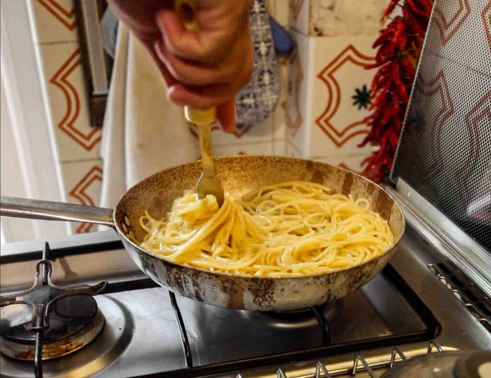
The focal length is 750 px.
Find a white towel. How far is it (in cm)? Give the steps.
Location: (140, 123)
Edges: (125, 26), (140, 180)
Size in the image = √((140 - 125)² + (180 - 26)²) = 155 px
True size ≈ 22.4 cm
Distance from the camera = focal length × true size / size in the image = 750 × 22.4 / 155 = 108.4 cm
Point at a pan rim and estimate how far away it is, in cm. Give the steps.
Location: (246, 276)
Edges: (114, 223), (405, 223)
Size in the image = 405 - 114 = 291 px
True size ≈ 27.1 cm
Distance from the camera = focal length × true size / size in the image = 750 × 27.1 / 291 = 69.8 cm
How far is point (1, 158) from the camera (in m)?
1.228
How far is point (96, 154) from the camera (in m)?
1.169
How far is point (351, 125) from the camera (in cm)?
113.8
